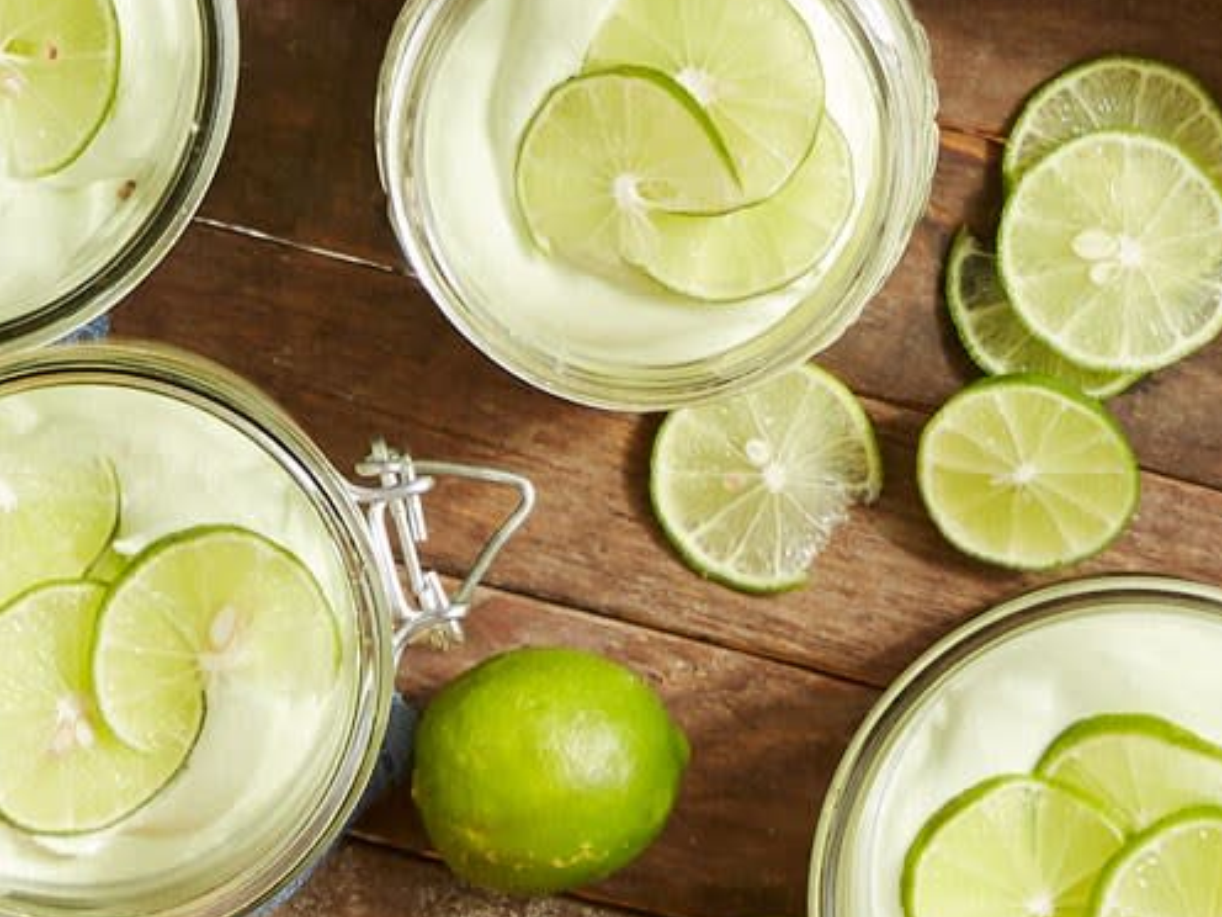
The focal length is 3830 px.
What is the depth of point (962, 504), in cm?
61.2
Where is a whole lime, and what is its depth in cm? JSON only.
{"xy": [545, 770], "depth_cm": 58.5}
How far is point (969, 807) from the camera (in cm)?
59.1
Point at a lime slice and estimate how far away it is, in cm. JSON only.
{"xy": [6, 38], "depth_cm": 57.7}
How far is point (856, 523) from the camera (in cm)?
62.0
